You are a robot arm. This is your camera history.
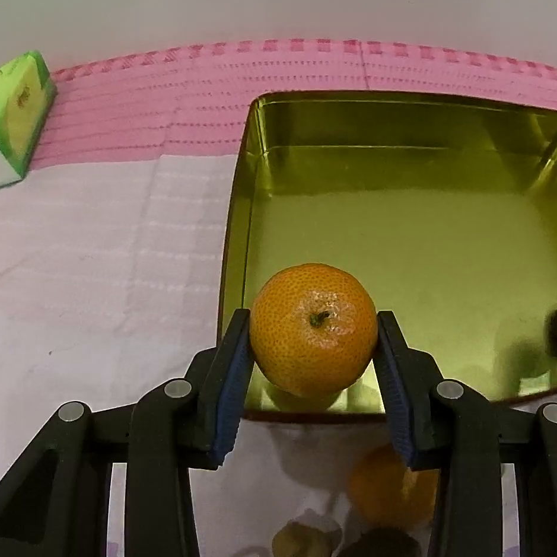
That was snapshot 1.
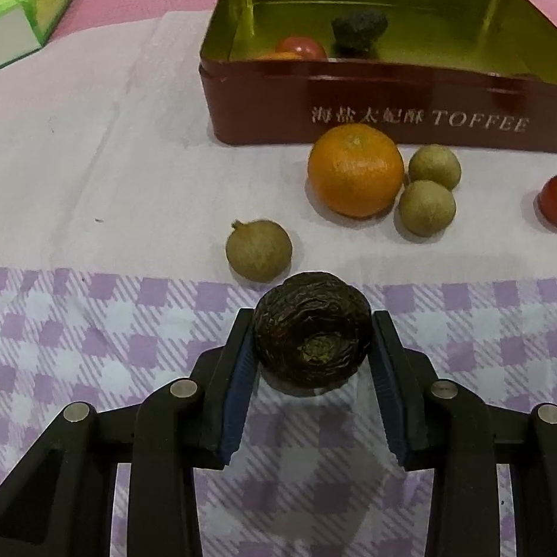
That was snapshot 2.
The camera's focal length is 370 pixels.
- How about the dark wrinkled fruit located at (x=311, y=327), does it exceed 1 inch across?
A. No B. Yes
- B
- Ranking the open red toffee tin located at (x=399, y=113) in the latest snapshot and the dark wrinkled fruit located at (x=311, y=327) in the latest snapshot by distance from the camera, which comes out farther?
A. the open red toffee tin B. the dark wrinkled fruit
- A
